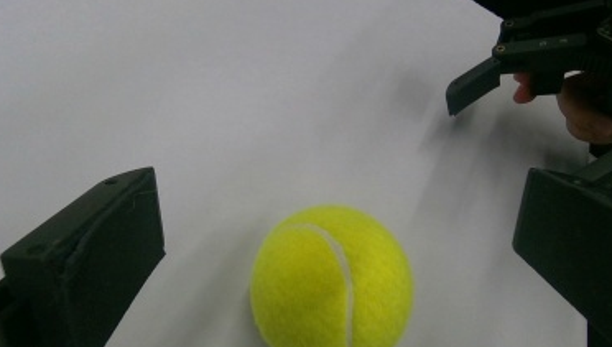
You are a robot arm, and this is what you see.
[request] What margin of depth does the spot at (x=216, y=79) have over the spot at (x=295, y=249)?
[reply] 3.9 in
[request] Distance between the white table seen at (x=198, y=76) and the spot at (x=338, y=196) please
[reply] 4.6 in
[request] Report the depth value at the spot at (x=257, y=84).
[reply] 9.4 in
